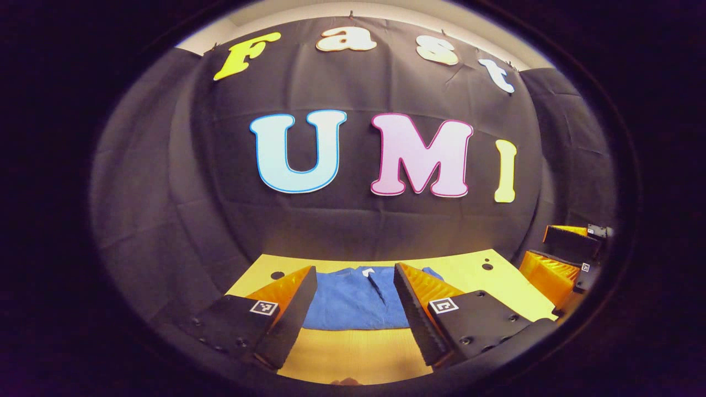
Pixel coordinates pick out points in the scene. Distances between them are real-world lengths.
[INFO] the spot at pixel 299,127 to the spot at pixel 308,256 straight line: 55.8 centimetres
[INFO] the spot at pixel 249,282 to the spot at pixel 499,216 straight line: 103.2 centimetres
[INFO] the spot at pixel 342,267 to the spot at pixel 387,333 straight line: 35.9 centimetres
